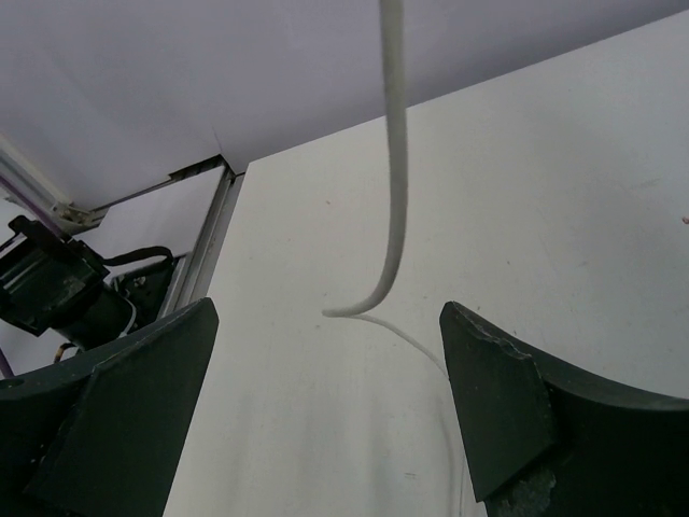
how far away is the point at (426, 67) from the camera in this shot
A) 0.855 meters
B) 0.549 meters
B
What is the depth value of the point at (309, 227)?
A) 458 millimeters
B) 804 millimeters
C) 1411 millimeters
A
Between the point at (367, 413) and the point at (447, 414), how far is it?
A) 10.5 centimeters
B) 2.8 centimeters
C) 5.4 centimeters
C
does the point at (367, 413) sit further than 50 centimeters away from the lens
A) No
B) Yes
A
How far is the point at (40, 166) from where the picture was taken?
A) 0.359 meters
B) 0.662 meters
B
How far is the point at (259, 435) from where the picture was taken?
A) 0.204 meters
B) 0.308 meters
B
